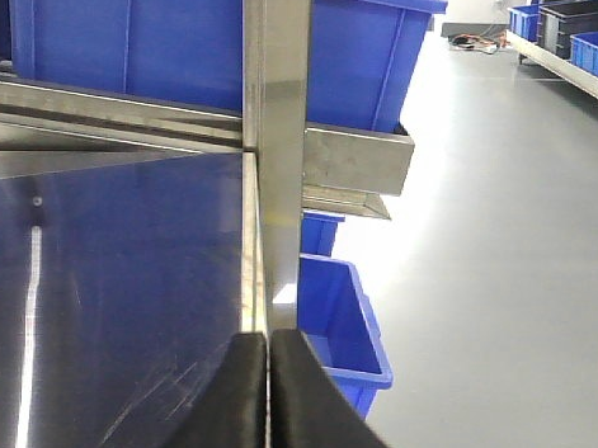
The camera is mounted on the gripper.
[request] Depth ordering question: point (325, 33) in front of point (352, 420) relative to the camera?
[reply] No.
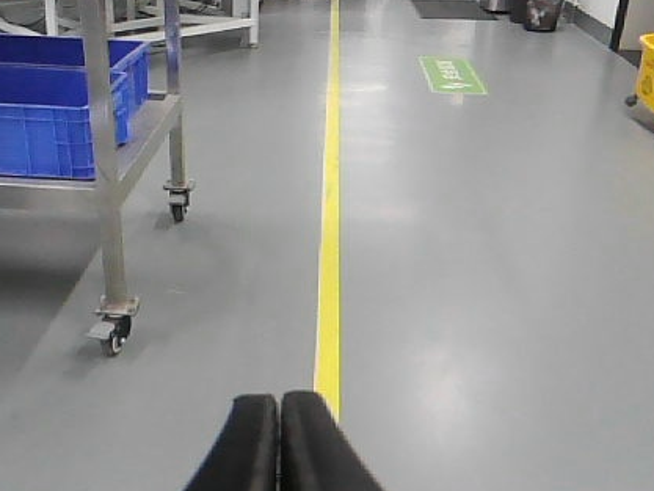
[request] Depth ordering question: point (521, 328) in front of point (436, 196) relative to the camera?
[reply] Yes.
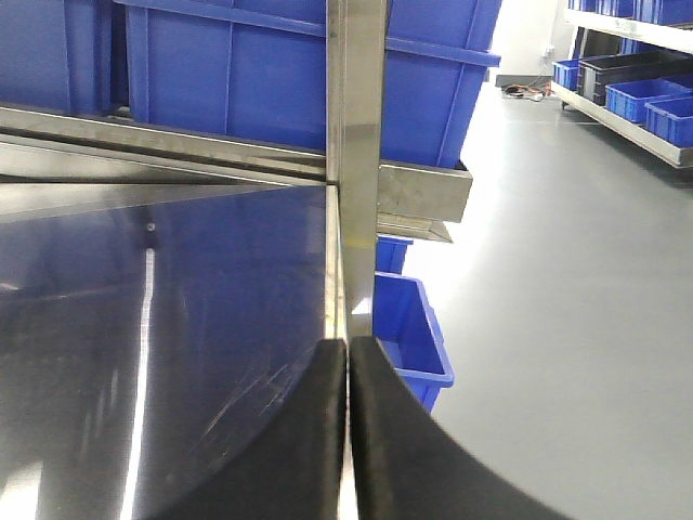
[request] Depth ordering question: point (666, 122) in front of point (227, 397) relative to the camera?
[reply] No.
